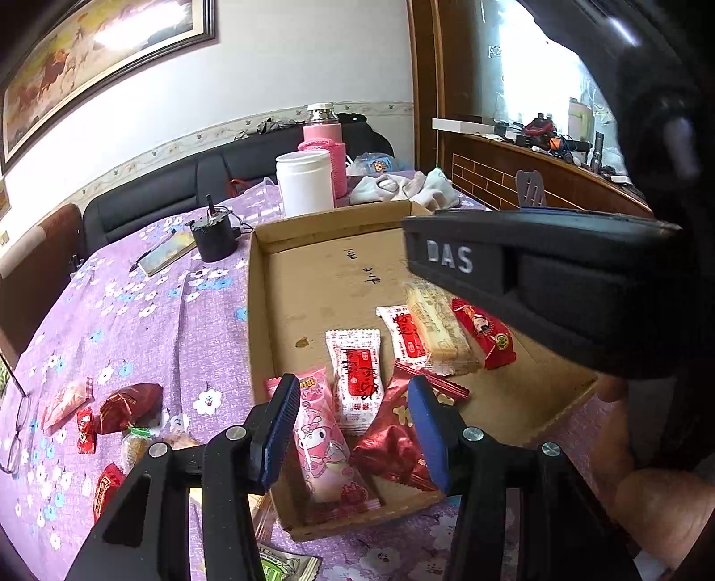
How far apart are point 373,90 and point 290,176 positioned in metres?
1.52

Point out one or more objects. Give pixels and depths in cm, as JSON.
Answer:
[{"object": "pink snack pack", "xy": [322, 447], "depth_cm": 13.2}, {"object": "small red candy", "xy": [485, 333], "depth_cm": 18.7}, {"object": "dark red foil pack", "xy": [393, 443], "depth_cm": 13.2}, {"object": "shallow cardboard tray", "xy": [313, 277], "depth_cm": 27.7}, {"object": "cream biscuit bar", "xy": [440, 331], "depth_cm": 18.8}]

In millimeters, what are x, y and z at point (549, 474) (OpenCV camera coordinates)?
(53, 45, 49)

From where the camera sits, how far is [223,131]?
1.19 metres

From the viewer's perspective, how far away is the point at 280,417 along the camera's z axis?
0.283ft

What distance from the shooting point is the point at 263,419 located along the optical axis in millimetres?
82

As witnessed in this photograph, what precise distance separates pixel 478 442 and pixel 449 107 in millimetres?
1490

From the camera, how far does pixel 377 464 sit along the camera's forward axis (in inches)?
5.02

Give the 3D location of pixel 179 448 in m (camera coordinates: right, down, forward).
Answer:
(-0.117, 0.094, 0.141)

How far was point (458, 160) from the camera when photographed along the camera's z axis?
1.09m

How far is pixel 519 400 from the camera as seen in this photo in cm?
16.1

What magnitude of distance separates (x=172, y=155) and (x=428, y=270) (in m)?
1.75

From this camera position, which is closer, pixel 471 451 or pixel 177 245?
pixel 471 451

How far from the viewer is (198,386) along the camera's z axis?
0.19 metres

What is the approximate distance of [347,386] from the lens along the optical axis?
166 millimetres

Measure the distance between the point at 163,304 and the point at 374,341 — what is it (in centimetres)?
25.1

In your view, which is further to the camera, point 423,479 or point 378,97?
point 378,97
